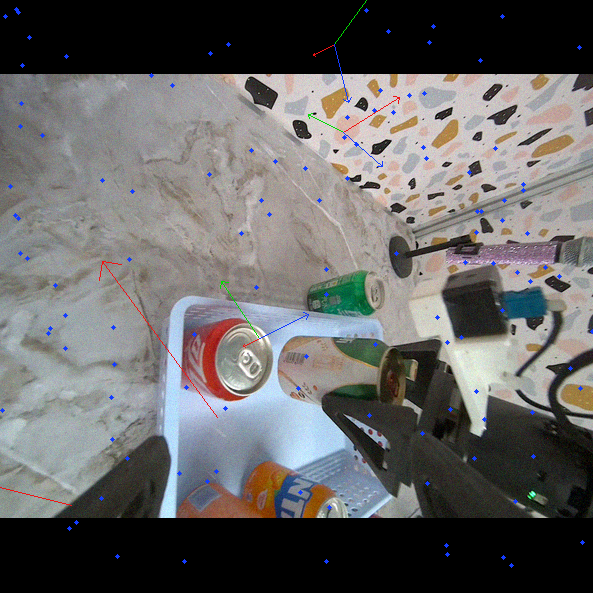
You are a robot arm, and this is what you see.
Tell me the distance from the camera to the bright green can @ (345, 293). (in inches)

approximately 14.4 inches

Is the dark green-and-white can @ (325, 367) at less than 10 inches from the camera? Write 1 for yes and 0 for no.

1

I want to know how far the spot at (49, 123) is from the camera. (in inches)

approximately 9.0 inches

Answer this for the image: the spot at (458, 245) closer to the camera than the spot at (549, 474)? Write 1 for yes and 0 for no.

0

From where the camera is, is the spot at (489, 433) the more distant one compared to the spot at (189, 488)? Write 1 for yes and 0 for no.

0

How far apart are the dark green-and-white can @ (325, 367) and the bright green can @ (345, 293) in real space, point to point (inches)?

approximately 6.4 inches

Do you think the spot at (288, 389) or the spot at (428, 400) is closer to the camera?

the spot at (428, 400)

